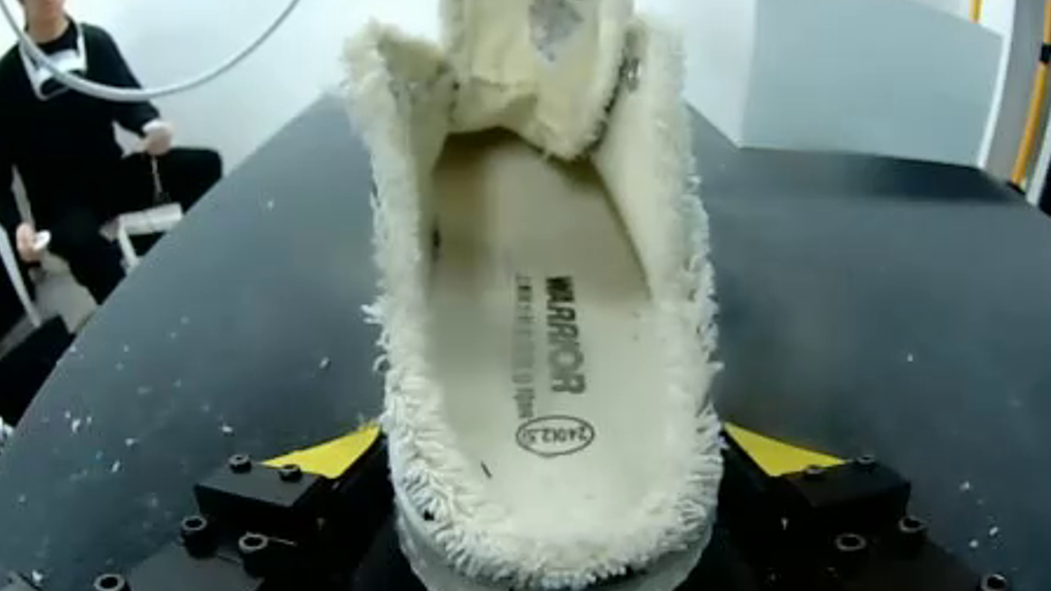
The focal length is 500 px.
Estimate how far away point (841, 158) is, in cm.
33.9
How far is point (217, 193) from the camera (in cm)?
28.2
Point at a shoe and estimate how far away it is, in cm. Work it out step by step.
Position in the image: (533, 409)
Edge pixels: (380, 294), (706, 257)
Span in pixels = √((706 − 380)² + (294 − 257)²) = 328 px
Actual span ≈ 7.0 cm
Distance = focal length × actual span ÷ span in pixels = 500 × 7.0 ÷ 328 = 10.7 cm
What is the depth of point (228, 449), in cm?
12.0
